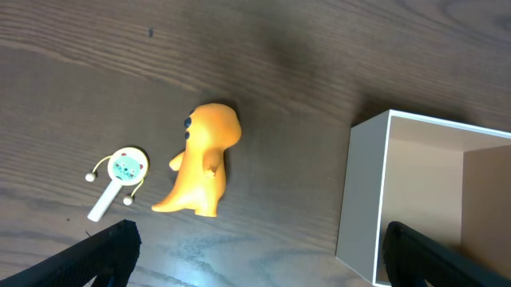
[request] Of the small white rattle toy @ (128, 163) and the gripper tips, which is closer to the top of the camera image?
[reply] The small white rattle toy @ (128, 163).
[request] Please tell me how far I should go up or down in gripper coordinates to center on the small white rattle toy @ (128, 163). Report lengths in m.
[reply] 0.101 metres down.
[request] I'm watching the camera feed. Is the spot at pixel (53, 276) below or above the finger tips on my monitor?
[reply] Below.
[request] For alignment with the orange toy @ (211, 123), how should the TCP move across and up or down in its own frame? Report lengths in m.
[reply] 0.054 metres to the left, then 0.042 metres down.
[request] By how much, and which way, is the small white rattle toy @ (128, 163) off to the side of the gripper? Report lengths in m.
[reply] 0.170 metres to the left.
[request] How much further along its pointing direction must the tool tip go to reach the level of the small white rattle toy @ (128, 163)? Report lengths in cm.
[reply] 22.4 centimetres.
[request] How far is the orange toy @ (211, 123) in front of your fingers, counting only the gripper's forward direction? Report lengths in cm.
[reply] 21.5 centimetres.
